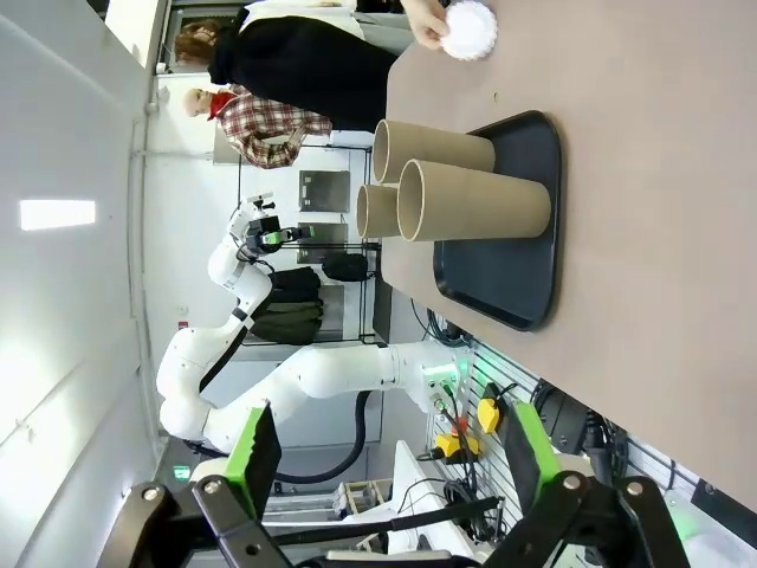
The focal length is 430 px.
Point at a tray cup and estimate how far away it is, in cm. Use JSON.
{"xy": [445, 201], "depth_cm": 40.4}
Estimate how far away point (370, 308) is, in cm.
446.9
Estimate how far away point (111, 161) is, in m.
3.11
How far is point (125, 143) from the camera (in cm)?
337.7
